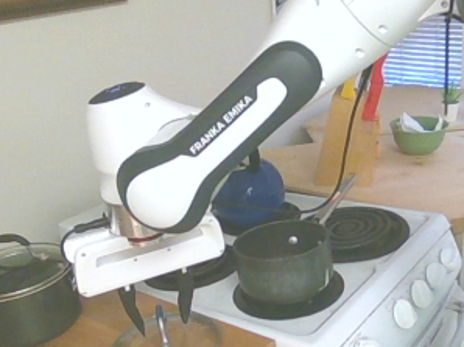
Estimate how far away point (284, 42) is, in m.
0.57
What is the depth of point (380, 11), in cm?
56.2
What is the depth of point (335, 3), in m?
0.57
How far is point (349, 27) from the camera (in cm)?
57.4
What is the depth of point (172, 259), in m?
0.83
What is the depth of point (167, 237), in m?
0.81
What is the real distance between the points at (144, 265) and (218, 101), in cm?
30.6
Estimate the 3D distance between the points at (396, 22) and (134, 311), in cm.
51.3
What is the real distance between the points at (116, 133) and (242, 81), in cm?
19.6
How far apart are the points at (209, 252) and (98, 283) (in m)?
0.15
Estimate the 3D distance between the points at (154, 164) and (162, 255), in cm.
22.8
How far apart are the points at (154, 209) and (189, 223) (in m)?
0.04
